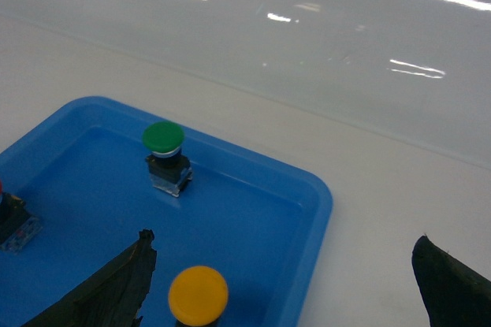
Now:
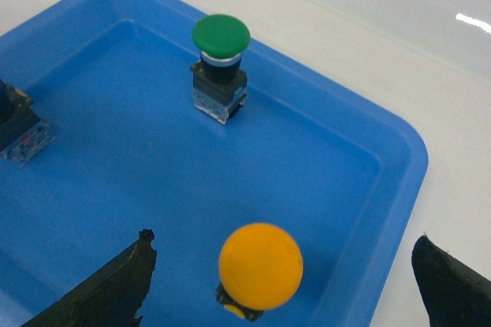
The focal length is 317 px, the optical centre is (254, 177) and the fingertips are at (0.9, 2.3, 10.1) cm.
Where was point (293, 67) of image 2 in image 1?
[225, 146]
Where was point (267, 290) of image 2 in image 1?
[202, 312]
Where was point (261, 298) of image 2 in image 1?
[198, 318]
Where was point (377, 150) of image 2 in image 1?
[299, 199]
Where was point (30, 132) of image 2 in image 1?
[23, 226]
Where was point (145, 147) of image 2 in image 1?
[116, 224]
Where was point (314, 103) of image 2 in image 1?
[246, 170]
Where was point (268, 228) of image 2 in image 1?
[201, 268]
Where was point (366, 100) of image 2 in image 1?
[282, 163]
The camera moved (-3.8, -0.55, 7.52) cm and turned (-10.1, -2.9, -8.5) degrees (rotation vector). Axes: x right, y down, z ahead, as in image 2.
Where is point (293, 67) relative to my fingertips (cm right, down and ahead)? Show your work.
Match in image 1: (225, 146)
Lens distortion: small
Without the rotation = (225, 146) rotated by (10.1, 2.9, 8.5) degrees = (250, 85)
Disparity in x = 250 - 293 = -43 px
Pixels from centre = 250 - 254 = -4 px
Depth = (focal length * move right - pixels from centre * move ahead) / disparity = (317 * (-3.8) - (-4) * 7.52) / (-43) = (-1204.6 - (-30.08)) / (-43) = -1174.52 / (-43) = 27.3 cm
Right of the camera = (x - centre x) * depth / focal length = (293 - 254) * 27.3 / 317 = 3.4 cm
Down from the camera = (y - centre y) * depth / focal length = (67 - 177) * 27.3 / 317 = -9.5 cm
Offset = (right, down, depth) - fingertips = (3.4, -9.5, 27.3) - (0.9, 2.3, 10.1) = (2.5, -11.8, 17.2) cm
Between the fingers? no
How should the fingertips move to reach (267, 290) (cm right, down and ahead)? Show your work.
Match in image 1: (202, 312)
Lens distortion: small
Without the rotation = (202, 312) rotated by (10.1, 2.9, 8.5) degrees = (207, 242)
Disparity in x = 207 - 267 = -60 px
Pixels from centre = 207 - 254 = -47 px
Depth = (focal length * move right - pixels from centre * move ahead) / disparity = (317 * (-3.8) - (-47) * 7.52) / (-60) = (-1204.6 - (-353.44)) / (-60) = -851.16 / (-60) = 14.2 cm
Right of the camera = (x - centre x) * depth / focal length = (267 - 254) * 14.2 / 317 = 0.6 cm
Down from the camera = (y - centre y) * depth / focal length = (290 - 177) * 14.2 / 317 = 5.1 cm
Offset = (right, down, depth) - fingertips = (0.6, 5.1, 14.2) - (0.9, 2.3, 10.1) = (-0.3, 2.8, 4.1) cm
Between the fingers? no
